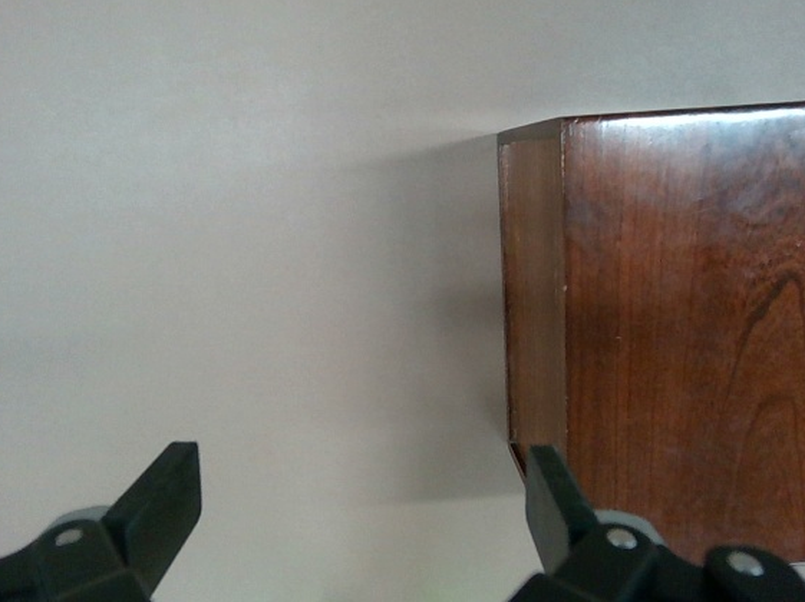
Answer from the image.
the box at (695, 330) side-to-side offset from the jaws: right by 22 centimetres
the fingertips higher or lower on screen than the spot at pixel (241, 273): lower
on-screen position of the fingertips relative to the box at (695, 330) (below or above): below
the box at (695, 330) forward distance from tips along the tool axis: 22 centimetres
